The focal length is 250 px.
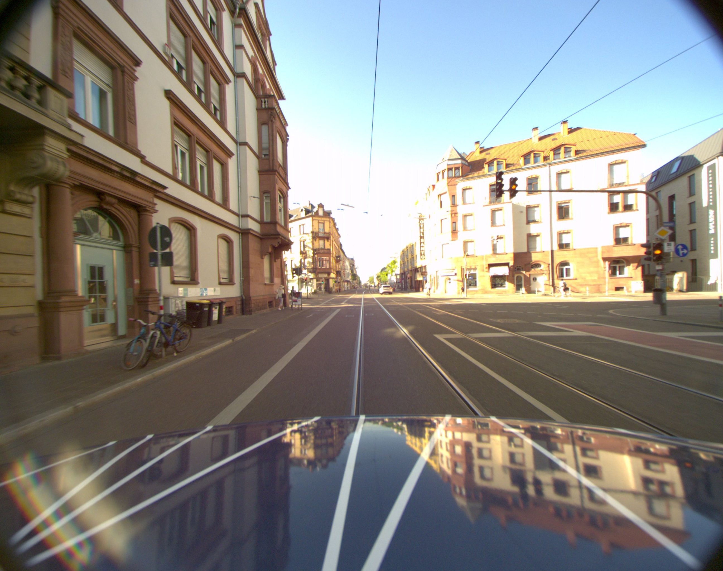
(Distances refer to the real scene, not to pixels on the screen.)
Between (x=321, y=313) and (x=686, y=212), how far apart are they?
1678 inches

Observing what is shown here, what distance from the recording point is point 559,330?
28.5 feet

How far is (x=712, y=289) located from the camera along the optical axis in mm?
25884

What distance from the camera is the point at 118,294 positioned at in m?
7.35

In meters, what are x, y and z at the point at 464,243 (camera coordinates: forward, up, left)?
(34.22, 6.03, -13.69)

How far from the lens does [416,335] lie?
8274 mm

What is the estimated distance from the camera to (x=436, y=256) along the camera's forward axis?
1539 inches

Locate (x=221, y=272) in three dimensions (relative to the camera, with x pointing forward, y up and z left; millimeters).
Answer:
(12644, 782, 7064)

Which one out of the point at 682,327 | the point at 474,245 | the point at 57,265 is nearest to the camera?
the point at 57,265

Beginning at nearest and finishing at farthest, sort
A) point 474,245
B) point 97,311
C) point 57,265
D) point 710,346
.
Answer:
point 57,265 → point 710,346 → point 97,311 → point 474,245

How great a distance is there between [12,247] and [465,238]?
119ft

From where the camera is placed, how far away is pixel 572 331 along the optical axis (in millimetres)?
8439

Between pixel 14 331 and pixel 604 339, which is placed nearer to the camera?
pixel 14 331

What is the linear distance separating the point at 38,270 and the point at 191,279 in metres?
4.90

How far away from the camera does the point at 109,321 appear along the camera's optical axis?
707 cm

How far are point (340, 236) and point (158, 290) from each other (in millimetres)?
66775

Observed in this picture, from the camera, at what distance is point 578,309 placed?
1531 cm

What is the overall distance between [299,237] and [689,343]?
179 feet

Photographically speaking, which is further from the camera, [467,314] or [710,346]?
[467,314]

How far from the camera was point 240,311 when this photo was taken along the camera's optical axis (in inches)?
547

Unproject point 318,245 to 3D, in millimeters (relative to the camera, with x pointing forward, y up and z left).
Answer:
(52840, 8861, 9302)

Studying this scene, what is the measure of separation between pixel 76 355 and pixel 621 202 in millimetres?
41689

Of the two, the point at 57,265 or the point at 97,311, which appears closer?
the point at 57,265
